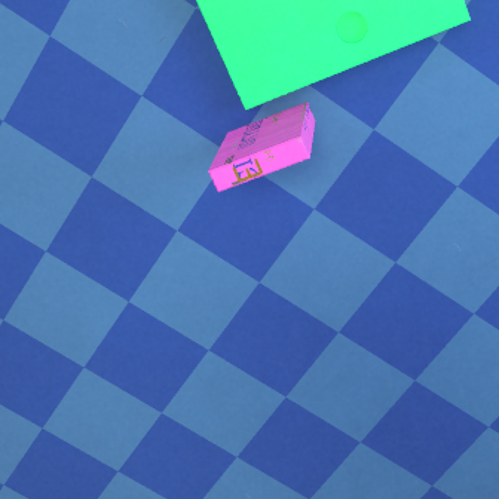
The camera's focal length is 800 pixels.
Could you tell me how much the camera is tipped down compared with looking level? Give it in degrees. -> 65 degrees
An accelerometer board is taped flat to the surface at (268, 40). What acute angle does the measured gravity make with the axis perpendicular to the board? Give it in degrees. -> 0 degrees
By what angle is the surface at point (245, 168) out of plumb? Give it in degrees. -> 89 degrees
